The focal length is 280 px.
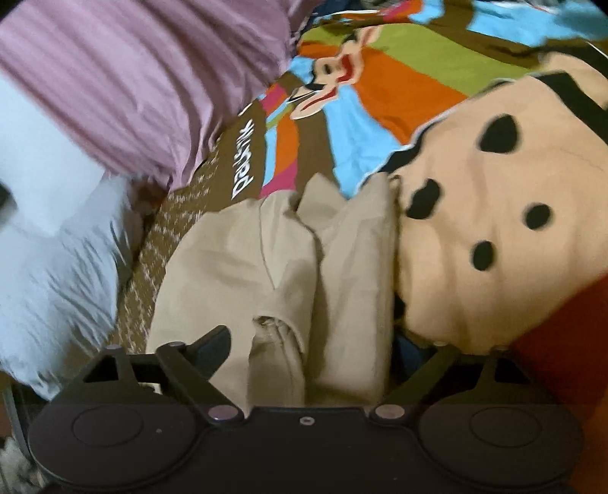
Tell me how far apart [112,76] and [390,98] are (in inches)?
46.41

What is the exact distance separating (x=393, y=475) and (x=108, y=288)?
107.5cm

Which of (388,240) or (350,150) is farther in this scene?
(350,150)

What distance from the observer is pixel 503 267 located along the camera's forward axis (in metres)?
0.097

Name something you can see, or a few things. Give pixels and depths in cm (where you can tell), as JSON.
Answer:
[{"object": "pale blue pillow", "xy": [46, 247]}, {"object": "purple blanket", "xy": [133, 76], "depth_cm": 80.4}, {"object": "hem", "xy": [277, 326]}]

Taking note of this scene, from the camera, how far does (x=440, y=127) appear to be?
0.620ft

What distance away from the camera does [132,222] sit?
98.8 centimetres

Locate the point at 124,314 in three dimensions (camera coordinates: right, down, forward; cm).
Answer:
(-58.1, 16.7, 75.3)

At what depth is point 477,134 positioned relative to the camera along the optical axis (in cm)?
14.3

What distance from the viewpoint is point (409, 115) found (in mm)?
254

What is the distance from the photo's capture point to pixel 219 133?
39.45 inches

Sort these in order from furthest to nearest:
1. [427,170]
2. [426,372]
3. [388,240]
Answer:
1. [427,170]
2. [388,240]
3. [426,372]

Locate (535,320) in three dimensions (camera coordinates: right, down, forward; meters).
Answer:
(0.083, 0.022, 0.078)

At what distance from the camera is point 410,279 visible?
0.477 ft

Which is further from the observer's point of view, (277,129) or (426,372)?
(277,129)

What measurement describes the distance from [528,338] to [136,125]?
1429mm

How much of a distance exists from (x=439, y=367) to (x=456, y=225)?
8.5cm

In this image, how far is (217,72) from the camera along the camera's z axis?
0.978m
